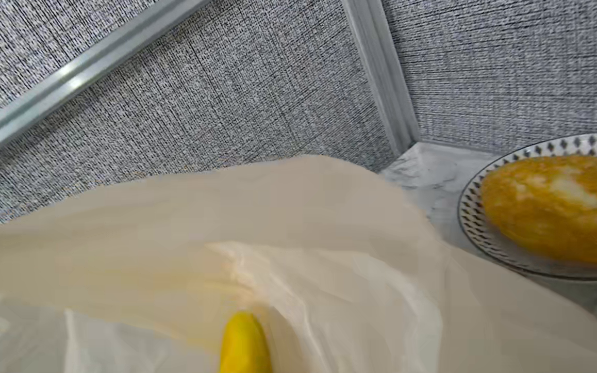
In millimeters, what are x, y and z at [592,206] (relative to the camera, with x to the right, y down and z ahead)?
(257, 19, 358)

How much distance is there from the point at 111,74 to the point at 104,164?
125 mm

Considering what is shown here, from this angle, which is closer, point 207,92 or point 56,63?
point 56,63

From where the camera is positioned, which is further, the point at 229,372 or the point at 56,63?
the point at 56,63

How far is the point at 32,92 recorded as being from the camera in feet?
1.337

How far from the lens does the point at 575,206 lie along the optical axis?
366 mm

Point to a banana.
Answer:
(240,354)

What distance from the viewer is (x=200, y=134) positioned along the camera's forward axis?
553 millimetres

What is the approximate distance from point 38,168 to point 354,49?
0.545 metres

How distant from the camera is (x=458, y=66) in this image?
1.871 ft

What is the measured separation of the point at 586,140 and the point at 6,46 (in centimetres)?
72.5

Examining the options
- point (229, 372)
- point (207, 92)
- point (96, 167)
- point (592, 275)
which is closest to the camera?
point (229, 372)

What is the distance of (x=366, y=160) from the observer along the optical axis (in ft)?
2.336

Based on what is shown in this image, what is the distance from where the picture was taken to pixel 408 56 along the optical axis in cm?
63.1

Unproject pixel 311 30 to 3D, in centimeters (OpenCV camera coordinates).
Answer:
(1.5, -24.0, 60.3)

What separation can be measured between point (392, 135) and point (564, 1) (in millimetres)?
307

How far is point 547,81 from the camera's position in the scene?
0.488 metres

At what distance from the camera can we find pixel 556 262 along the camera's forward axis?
1.245 feet
